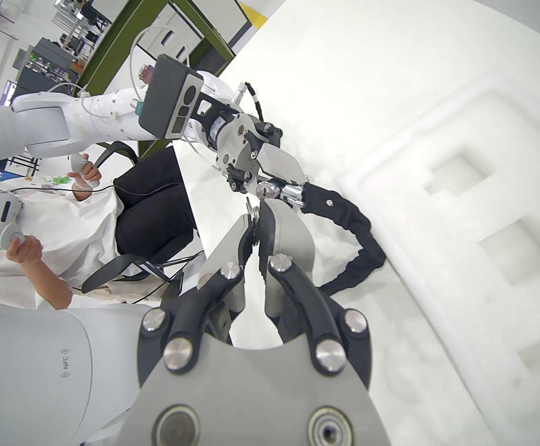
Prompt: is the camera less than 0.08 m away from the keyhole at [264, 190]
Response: nope

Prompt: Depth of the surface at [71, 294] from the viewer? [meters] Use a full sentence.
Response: From the lens, the surface at [71, 294] is about 0.697 m away.

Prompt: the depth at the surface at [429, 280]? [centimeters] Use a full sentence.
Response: Relative to the camera, the surface at [429, 280] sits at a depth of 18.9 cm.

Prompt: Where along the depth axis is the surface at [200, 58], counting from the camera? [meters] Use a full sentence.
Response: The surface at [200, 58] has a depth from the camera of 1.004 m.

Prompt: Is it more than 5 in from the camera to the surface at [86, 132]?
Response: yep

